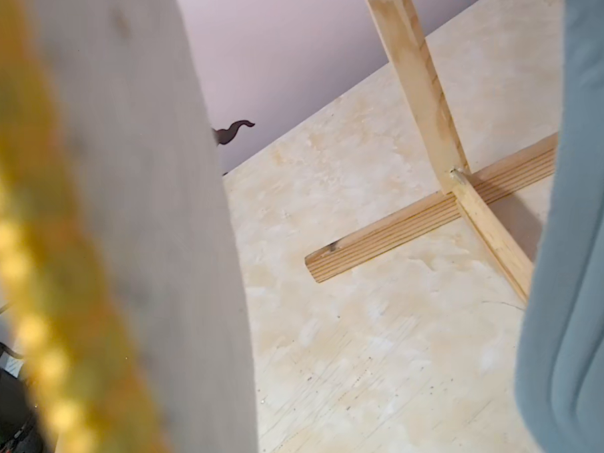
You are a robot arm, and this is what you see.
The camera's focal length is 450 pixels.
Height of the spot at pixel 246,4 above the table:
144 millimeters
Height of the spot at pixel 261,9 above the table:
128 millimeters
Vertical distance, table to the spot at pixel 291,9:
106 millimeters
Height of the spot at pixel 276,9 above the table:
117 millimeters
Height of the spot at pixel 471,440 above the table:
0 millimeters
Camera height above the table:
274 millimeters
